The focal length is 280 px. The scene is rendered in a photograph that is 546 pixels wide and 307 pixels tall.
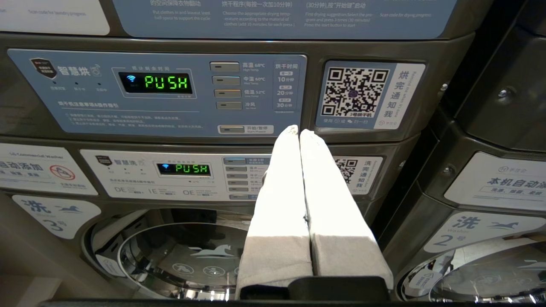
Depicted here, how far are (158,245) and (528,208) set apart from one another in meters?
0.672

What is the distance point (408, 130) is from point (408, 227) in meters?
0.268

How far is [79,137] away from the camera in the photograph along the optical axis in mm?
338

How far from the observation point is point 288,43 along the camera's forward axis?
24.7 centimetres

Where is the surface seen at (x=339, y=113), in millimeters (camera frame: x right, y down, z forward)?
(74, -49, 315)

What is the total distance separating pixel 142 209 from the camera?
0.456m

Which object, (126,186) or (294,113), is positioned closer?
(294,113)

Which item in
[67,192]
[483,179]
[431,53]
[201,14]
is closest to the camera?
[201,14]

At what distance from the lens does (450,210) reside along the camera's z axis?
452 mm

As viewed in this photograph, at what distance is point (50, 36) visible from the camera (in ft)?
0.811

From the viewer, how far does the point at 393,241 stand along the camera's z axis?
585 millimetres

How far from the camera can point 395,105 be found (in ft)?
1.010

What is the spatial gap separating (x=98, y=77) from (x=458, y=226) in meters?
0.561

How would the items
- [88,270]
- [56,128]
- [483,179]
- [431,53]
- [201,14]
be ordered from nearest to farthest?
[201,14]
[431,53]
[56,128]
[483,179]
[88,270]

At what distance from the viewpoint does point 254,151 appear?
34.9cm

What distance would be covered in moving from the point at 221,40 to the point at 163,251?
0.531 meters

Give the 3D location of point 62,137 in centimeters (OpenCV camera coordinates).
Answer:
(-25.6, -2.3, 34.0)

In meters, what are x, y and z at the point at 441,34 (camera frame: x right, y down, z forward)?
(0.151, -0.110, 0.251)

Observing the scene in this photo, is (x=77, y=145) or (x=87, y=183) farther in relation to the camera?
(x=87, y=183)

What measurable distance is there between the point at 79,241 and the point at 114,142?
360 millimetres

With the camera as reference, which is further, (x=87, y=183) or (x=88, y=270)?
(x=88, y=270)

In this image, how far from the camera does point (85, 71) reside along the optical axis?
271mm

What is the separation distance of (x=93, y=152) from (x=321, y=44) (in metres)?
0.308
